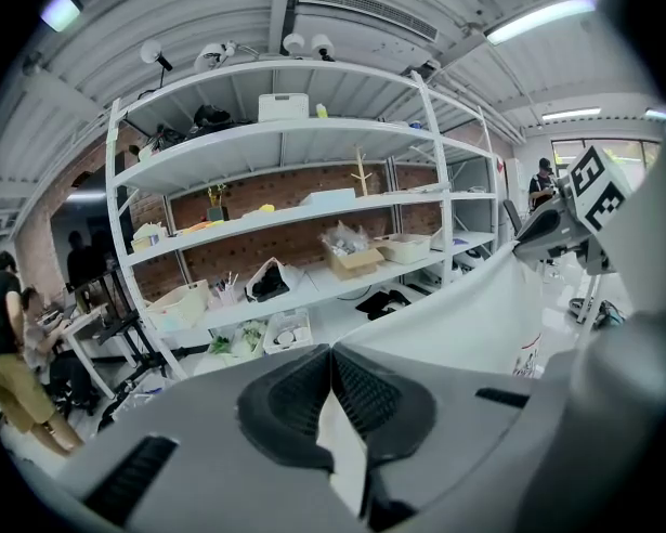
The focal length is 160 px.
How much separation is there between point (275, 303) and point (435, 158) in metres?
1.342

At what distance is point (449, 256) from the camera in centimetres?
107.3

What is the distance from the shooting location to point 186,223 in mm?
1015

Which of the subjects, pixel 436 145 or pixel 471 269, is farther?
pixel 471 269

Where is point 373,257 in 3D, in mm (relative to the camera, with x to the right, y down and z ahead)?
(202, -46, 811)

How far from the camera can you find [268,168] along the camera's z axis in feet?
3.561

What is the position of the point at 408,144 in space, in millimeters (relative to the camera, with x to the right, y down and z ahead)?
(556, -886, 970)

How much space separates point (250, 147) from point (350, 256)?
2.611 feet

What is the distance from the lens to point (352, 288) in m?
0.864

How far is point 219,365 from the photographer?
31.65 inches

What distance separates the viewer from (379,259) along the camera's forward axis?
801mm

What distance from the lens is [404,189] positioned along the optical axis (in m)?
1.568

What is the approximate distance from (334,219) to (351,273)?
2.333ft

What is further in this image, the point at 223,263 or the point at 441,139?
the point at 223,263

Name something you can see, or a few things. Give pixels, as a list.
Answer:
- cloth [470,313]

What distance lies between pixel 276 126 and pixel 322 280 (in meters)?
0.824

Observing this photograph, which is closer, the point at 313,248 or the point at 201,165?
the point at 201,165

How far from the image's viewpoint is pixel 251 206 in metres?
1.171
